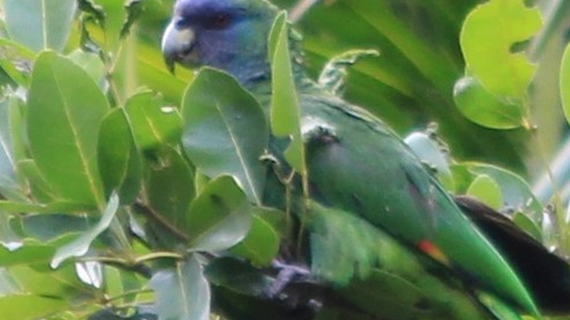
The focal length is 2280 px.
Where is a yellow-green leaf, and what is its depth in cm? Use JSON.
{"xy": [286, 95], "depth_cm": 124.1}
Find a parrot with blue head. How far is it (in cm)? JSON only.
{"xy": [375, 225], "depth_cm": 151.0}
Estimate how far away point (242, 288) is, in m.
1.293
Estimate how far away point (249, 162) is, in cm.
126.4
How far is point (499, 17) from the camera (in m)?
1.394
